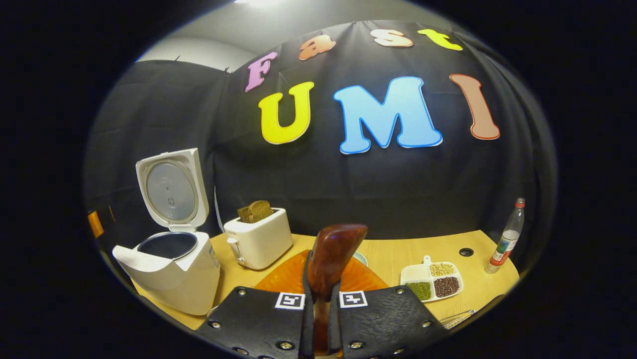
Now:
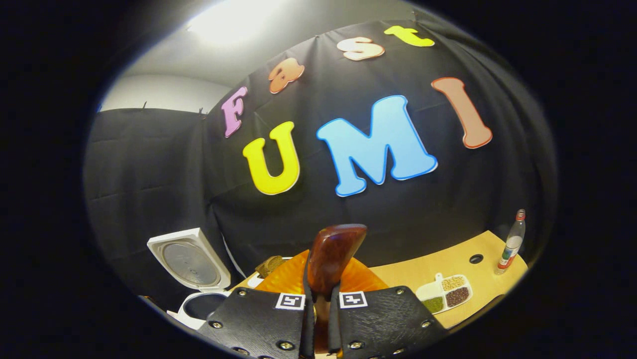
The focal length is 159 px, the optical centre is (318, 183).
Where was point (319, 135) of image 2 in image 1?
[336, 97]
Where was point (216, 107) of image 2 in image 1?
[243, 66]
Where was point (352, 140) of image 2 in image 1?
[365, 104]
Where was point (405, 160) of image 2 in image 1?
[412, 130]
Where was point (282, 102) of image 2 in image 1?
[307, 67]
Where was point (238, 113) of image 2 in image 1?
[263, 72]
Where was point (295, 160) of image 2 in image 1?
[307, 114]
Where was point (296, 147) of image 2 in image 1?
[311, 104]
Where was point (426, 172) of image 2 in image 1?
[430, 145]
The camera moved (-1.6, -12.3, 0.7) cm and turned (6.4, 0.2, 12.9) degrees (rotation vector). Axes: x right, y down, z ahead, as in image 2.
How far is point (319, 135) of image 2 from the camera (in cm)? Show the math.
Match in image 1: (336, 97)
Lens distortion: too large to triangulate
Depth by eye ≈ 56.6 cm
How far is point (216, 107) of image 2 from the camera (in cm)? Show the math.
Match in image 1: (243, 66)
Lens distortion: too large to triangulate
Depth by eye ≈ 85.6 cm
